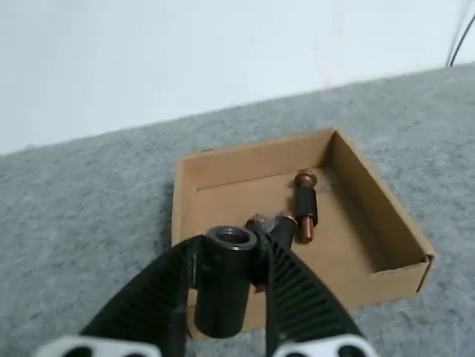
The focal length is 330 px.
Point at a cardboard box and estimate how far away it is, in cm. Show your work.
Location: (368, 251)
Endpoints: (180, 159), (433, 252)
Span in the image = √((433 - 180)² + (252 - 159)²) = 270 px
Real span ≈ 20.4 cm
Distance = focal length · real span / span in the image = 330 · 20.4 / 270 = 24.9 cm
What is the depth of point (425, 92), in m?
0.423
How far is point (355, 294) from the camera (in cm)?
19.9
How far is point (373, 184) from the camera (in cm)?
24.4
